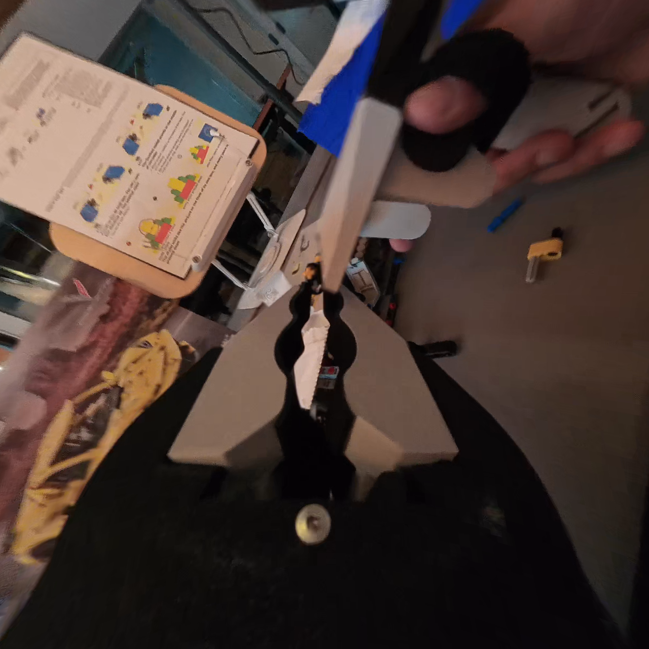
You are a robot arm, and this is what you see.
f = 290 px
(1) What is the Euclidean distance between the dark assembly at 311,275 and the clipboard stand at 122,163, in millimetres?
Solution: About 524 mm, straight-line.
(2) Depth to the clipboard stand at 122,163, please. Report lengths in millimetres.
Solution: Roughly 467 mm.
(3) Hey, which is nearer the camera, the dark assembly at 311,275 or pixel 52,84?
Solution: The dark assembly at 311,275 is nearer the lens.
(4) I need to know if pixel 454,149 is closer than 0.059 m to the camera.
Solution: no
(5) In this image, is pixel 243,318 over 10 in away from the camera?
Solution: yes
